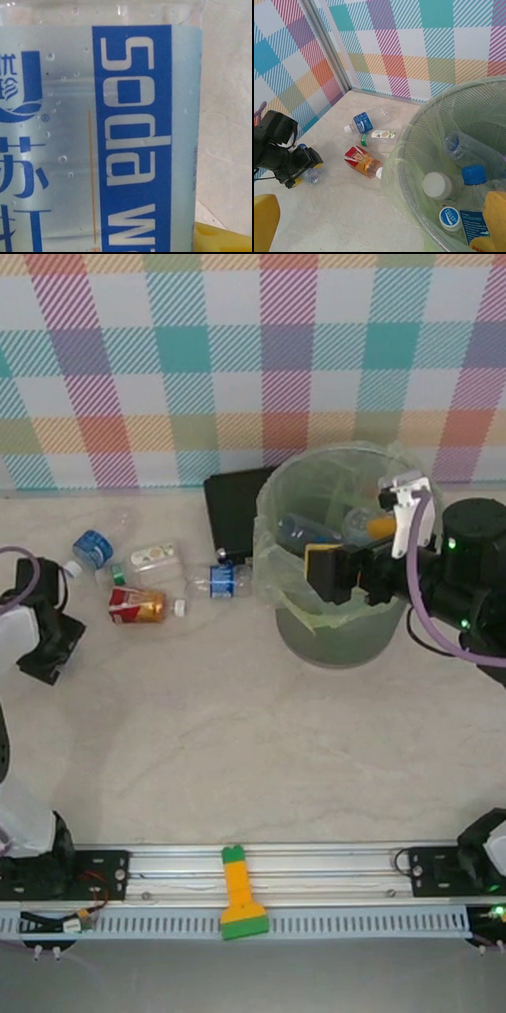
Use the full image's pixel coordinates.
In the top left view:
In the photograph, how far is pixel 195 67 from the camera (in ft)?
0.18

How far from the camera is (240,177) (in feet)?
0.50

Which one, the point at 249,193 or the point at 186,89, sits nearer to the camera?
the point at 186,89

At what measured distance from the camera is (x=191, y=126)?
0.184 ft

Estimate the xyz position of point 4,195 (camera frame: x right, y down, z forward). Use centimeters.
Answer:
(-2.4, 1.4, 4.7)

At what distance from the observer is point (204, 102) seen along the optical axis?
137 millimetres

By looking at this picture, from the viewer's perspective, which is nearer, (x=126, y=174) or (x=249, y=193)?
(x=126, y=174)

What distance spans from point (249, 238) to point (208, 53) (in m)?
0.09

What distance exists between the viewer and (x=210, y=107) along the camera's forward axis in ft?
0.46

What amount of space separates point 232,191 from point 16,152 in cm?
13.7

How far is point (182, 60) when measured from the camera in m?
0.05

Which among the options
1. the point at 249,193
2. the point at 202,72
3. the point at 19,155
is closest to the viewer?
the point at 19,155

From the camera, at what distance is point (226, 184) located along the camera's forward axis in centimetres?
14.9

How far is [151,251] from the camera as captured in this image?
5.4 cm

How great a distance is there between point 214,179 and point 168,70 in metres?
0.11

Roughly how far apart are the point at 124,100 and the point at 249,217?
144mm

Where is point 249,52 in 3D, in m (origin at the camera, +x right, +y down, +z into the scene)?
(0.064, -0.038, 0.142)
